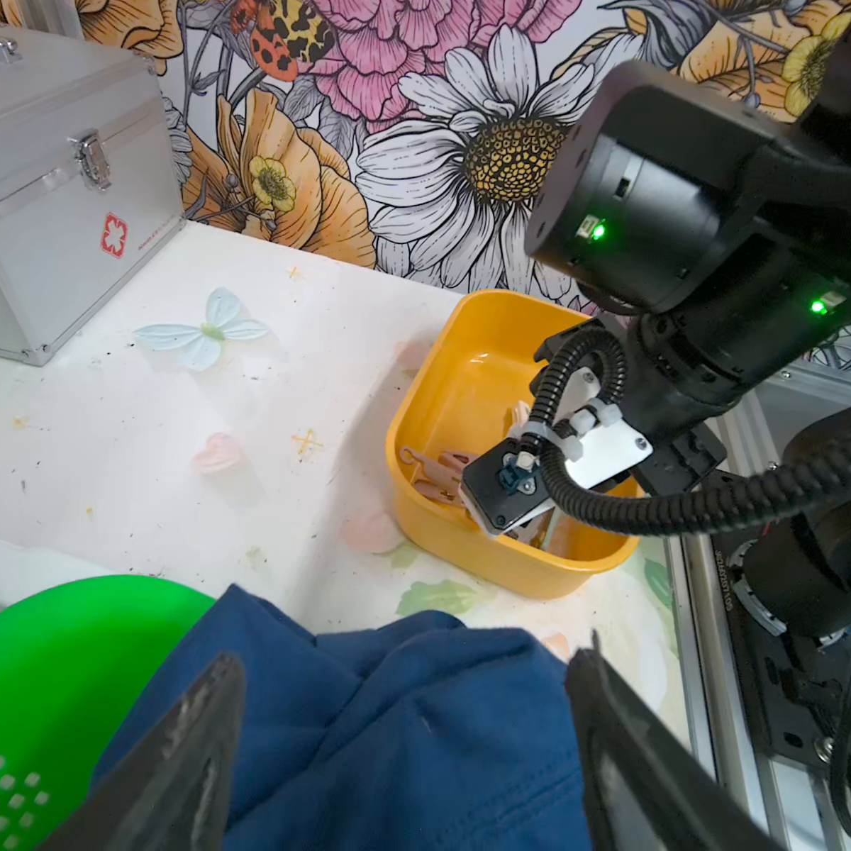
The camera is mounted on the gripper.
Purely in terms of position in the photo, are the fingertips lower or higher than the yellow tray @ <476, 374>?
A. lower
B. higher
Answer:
A.
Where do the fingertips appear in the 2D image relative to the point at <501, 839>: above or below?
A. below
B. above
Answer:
B.
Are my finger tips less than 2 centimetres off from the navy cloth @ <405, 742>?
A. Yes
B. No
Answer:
B.
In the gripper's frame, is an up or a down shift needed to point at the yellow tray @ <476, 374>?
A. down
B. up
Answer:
A.
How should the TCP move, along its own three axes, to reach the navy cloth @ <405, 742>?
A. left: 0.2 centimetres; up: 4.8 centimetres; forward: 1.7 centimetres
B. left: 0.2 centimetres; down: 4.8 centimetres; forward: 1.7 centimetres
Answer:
B.
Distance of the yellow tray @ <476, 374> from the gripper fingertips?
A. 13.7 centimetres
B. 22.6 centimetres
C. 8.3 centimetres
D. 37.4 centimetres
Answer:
D.
